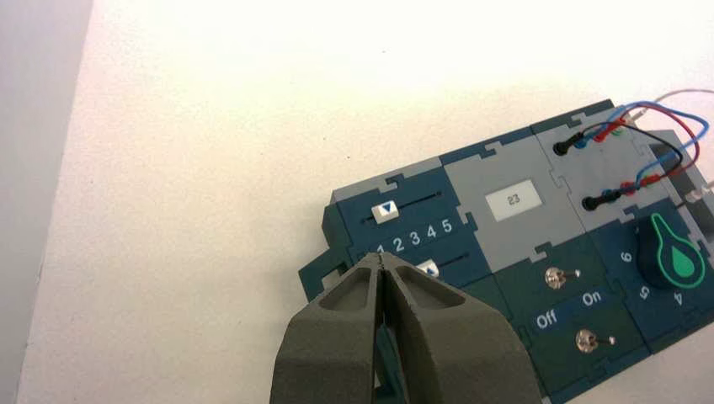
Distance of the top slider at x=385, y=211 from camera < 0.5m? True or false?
true
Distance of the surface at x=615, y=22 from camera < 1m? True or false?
true
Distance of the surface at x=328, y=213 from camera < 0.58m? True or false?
true
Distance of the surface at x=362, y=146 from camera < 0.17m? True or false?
false
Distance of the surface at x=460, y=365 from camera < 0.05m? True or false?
false
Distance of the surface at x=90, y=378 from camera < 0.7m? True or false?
true
